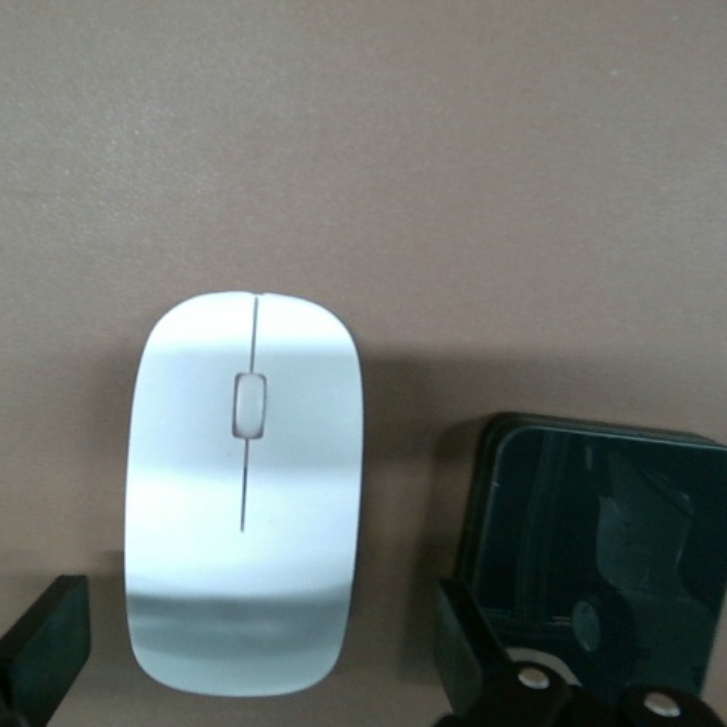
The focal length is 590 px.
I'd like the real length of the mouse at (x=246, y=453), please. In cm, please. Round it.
It comes to about 11cm.
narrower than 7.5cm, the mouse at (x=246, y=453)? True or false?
True.
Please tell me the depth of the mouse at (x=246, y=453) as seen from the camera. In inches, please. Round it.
Its depth is about 6in.
